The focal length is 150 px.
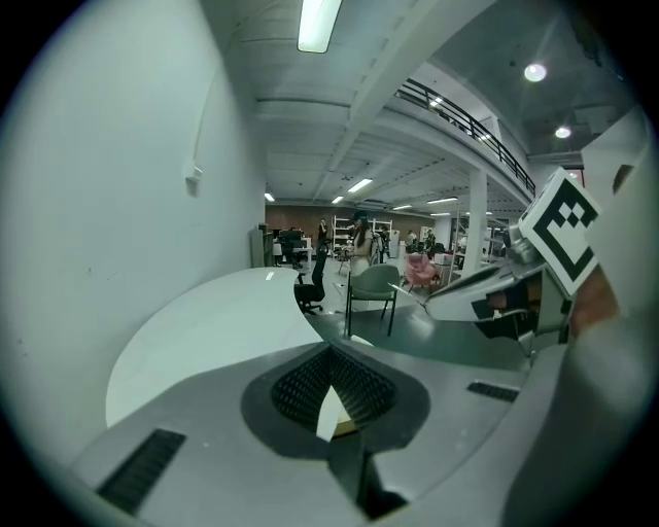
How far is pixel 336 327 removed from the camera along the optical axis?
1657mm

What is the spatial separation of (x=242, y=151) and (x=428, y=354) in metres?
2.57

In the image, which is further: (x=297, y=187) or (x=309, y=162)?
(x=297, y=187)

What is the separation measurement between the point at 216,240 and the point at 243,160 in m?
0.90

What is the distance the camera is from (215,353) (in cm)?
29.7

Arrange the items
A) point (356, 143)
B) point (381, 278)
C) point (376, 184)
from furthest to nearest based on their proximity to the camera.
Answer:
1. point (376, 184)
2. point (356, 143)
3. point (381, 278)

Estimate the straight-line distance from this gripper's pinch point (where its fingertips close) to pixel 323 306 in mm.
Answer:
2593

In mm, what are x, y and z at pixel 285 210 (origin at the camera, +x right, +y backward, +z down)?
(-1323, -4593, -1690)

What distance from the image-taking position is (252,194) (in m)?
1.66

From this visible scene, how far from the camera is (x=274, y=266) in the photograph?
96.19 inches

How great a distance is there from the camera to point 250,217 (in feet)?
5.42

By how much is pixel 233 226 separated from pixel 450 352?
2.31 metres

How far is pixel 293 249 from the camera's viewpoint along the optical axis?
4.25 meters

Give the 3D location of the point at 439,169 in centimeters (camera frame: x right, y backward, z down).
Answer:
(230.7, -254.9, -200.1)

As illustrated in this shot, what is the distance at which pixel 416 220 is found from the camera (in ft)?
15.58

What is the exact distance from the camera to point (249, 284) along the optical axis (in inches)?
30.19

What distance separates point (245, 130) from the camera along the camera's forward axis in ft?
3.61

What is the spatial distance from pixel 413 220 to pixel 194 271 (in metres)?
5.61

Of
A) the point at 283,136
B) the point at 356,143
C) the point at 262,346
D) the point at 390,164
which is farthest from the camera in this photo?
the point at 390,164

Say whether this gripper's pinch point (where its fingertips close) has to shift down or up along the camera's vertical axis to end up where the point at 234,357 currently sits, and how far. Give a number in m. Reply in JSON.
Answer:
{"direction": "down", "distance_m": 0.163}

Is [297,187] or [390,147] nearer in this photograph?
[390,147]

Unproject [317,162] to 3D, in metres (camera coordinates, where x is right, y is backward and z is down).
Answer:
(-0.237, -3.043, -2.252)

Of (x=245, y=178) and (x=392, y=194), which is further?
(x=392, y=194)

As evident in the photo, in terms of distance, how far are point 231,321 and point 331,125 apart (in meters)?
2.59

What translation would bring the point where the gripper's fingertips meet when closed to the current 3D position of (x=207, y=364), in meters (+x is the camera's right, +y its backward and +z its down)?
(-0.276, -0.148, 0.169)

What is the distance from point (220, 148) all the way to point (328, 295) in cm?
276.7

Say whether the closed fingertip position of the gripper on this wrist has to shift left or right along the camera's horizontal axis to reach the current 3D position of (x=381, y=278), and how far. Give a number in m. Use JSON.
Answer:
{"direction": "right", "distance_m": 0.444}
